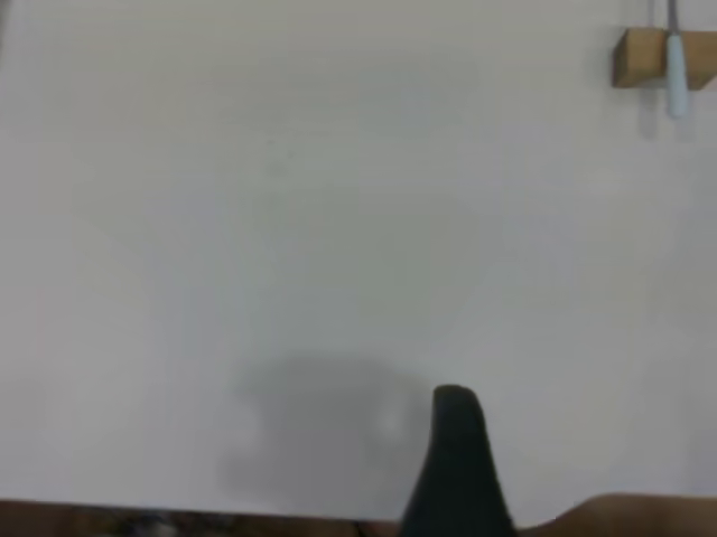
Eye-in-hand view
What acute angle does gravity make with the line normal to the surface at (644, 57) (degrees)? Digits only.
10
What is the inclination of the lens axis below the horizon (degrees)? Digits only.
78
